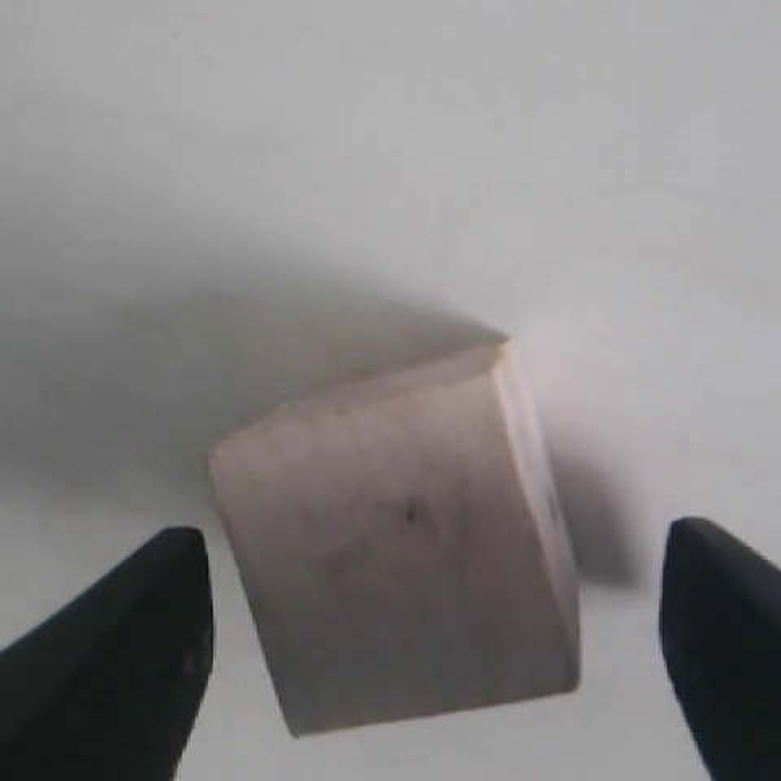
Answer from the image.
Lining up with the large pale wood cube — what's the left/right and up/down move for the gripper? left by 0.007 m, then up by 0.022 m
